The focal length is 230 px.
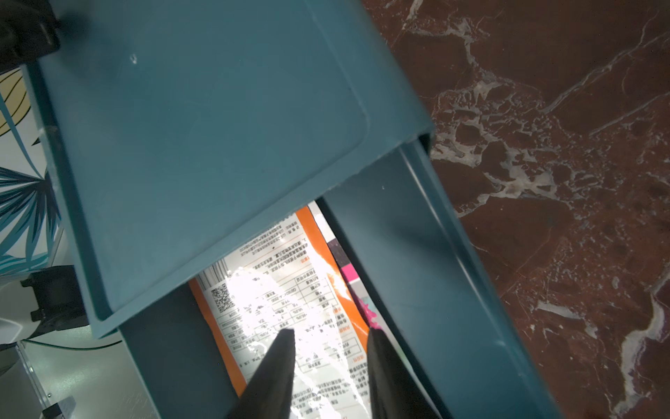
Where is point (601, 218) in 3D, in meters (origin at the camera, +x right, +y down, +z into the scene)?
(0.248, 0.010, 0.213)

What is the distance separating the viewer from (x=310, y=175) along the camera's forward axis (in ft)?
0.25

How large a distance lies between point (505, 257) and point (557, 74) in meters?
0.17

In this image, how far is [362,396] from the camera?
14.4cm

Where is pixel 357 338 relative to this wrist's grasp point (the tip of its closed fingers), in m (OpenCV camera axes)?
(0.017, 0.024, 0.047)

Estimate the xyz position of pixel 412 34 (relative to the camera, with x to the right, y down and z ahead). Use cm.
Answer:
(9.6, -18.4, 27.1)

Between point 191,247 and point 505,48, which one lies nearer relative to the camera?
point 191,247

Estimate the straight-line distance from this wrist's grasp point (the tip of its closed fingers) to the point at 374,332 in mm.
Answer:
19

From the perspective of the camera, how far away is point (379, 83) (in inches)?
2.55

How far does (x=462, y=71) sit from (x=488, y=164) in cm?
9.7

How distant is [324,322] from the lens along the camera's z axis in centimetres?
14.7

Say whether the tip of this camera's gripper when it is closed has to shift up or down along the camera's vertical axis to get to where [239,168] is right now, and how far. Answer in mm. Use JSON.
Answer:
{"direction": "up", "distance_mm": 64}

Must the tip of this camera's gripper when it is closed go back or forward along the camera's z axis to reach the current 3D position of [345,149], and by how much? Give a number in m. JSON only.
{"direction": "back", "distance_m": 0.025}

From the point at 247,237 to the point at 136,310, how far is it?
73mm

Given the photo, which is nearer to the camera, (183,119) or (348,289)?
(183,119)

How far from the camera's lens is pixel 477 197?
0.821ft

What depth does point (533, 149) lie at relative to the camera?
0.23 m

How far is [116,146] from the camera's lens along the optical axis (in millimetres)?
120

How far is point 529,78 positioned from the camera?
23.1 cm

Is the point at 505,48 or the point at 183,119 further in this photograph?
the point at 505,48

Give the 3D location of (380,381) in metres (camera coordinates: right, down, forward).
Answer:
(0.016, 0.052, 0.074)

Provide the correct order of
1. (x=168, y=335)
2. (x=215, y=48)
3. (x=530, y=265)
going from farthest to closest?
(x=530, y=265) → (x=168, y=335) → (x=215, y=48)

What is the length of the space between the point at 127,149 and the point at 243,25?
0.08m

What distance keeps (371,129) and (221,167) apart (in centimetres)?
6.0

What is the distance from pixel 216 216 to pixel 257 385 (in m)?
0.06

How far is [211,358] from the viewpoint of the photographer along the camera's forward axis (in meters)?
0.17

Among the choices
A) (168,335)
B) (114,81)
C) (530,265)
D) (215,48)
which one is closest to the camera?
(215,48)
